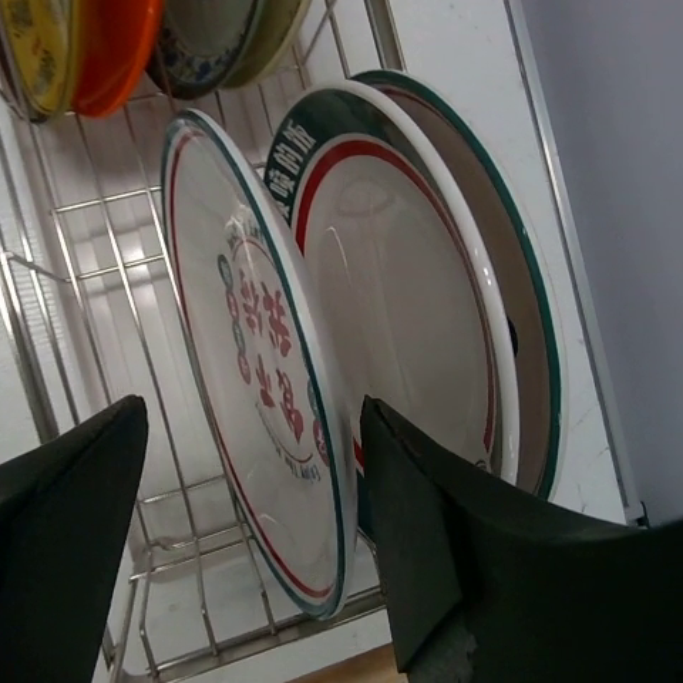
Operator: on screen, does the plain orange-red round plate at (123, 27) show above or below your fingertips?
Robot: above
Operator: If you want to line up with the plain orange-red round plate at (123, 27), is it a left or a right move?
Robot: left
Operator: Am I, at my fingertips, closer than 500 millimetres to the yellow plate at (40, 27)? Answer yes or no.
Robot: yes
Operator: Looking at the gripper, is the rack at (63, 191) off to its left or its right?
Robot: left
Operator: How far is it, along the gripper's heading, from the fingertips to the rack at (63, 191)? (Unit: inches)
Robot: 8.1
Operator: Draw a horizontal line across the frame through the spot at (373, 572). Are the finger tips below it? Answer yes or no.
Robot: no
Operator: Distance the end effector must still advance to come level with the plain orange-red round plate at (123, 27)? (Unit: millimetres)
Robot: 168
